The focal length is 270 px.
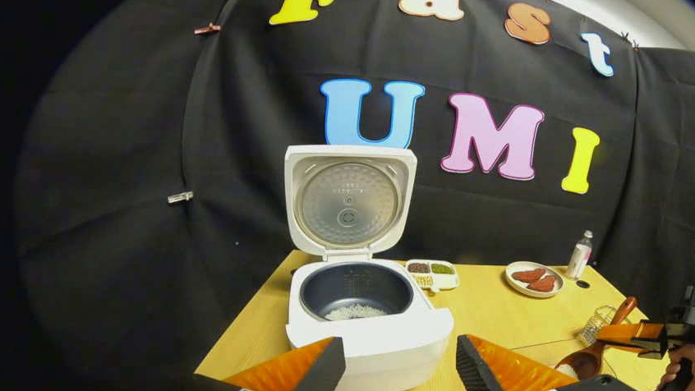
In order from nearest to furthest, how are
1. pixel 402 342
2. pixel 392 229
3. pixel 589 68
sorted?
pixel 402 342 → pixel 392 229 → pixel 589 68

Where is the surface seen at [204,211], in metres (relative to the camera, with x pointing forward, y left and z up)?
(0.887, 0.546, -0.052)

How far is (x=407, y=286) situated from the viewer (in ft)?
1.440

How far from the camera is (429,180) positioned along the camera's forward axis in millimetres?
816

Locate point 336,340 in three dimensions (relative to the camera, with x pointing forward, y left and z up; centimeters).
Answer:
(13.7, 1.1, -9.8)

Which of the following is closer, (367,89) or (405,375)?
(405,375)

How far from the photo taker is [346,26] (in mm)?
720

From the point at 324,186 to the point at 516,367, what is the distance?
0.427 meters

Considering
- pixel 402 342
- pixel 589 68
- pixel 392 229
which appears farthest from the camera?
pixel 589 68

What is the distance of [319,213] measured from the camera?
1.635 feet

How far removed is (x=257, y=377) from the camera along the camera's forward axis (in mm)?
89

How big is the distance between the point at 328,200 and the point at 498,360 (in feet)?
1.384

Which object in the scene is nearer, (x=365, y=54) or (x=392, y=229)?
(x=392, y=229)

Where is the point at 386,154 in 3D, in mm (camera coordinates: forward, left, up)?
(452, -66, 82)

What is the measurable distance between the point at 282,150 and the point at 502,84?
0.779 m

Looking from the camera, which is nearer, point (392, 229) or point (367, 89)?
point (392, 229)

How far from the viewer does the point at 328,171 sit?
1.505 feet

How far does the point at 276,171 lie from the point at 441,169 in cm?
54.3

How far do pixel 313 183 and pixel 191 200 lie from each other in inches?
25.80

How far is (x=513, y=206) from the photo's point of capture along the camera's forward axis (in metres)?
0.795

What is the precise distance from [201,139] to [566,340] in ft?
4.265

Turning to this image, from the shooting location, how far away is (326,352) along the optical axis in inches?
4.72

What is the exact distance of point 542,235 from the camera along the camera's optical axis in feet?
2.629
